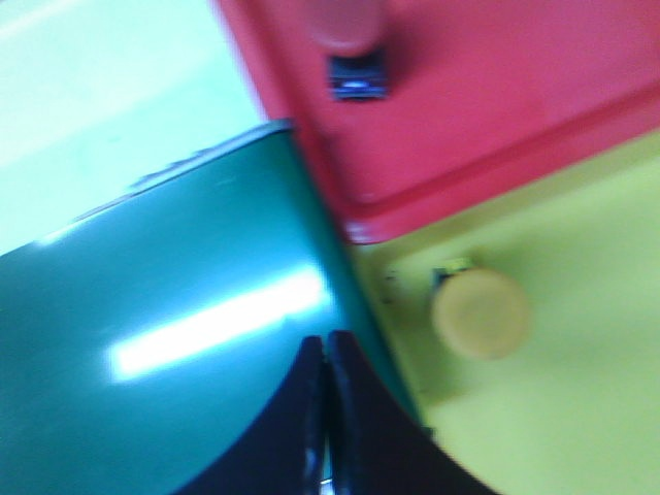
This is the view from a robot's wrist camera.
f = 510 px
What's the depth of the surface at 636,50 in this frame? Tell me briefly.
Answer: Roughly 277 mm from the viewpoint.
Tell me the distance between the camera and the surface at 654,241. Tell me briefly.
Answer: Approximately 272 mm.
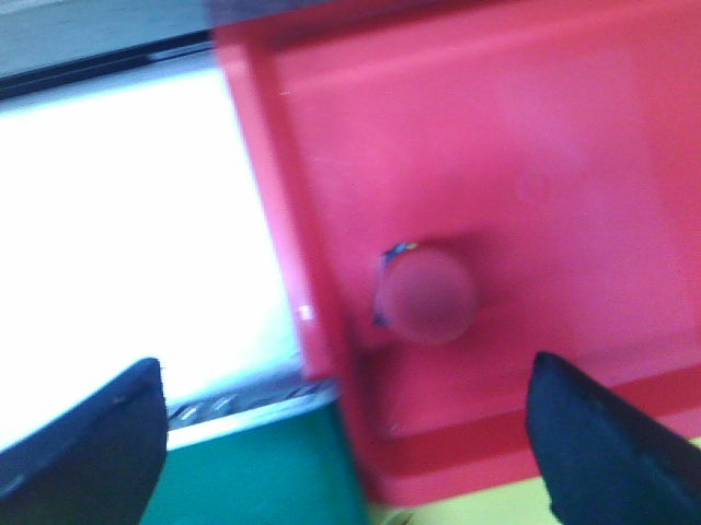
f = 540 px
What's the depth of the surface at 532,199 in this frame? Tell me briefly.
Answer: Roughly 282 mm from the viewpoint.
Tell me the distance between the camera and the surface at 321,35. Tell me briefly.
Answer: Approximately 277 mm.
